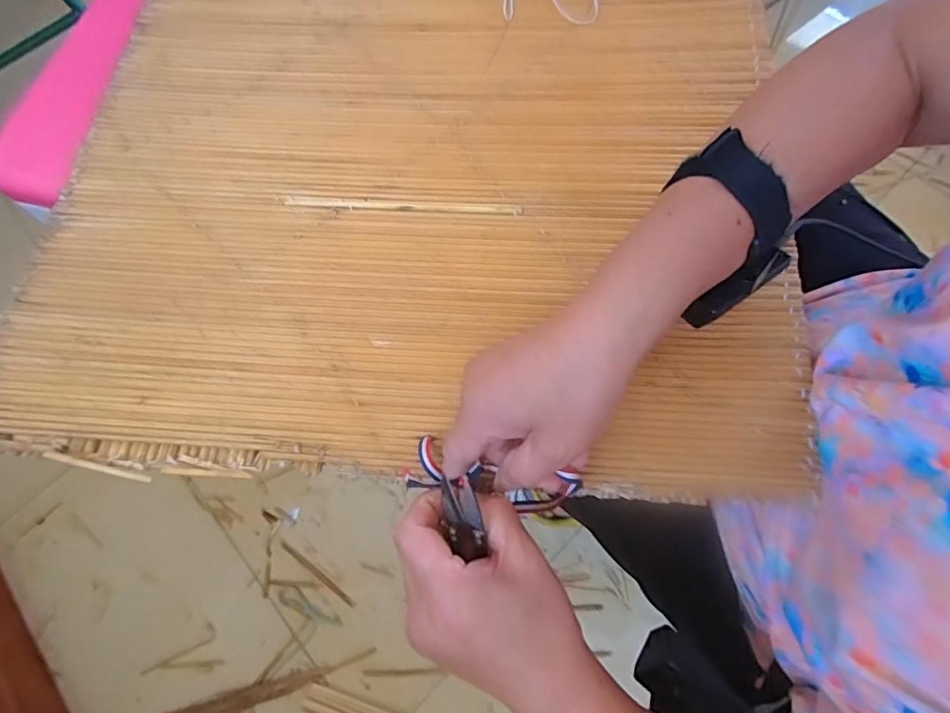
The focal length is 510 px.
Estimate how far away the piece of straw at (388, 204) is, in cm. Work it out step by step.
Endpoints: (283, 201), (522, 210)
Real size ≈ 17.7 cm
Size in the image = sqrt((522 - 283)^2 + (210 - 201)^2) = 239 px
Depth = focal length * real size / size in the image = 510 * 17.7 / 239 = 37.8 cm
